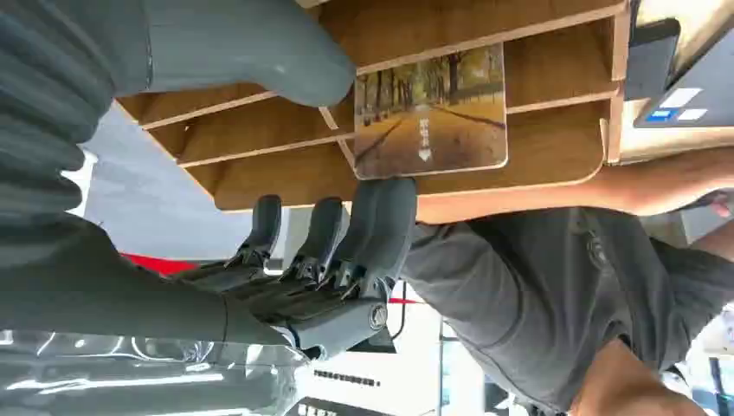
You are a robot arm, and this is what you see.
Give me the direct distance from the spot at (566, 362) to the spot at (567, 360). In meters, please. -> roughly 0.004 m
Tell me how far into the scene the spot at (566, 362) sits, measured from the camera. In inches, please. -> roughly 18.5 in
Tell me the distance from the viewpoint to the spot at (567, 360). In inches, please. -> roughly 18.5 in
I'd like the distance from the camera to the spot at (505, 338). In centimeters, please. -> roughly 44.6 cm
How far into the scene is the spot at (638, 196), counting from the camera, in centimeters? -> roughly 37.4 cm
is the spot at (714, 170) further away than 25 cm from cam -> yes
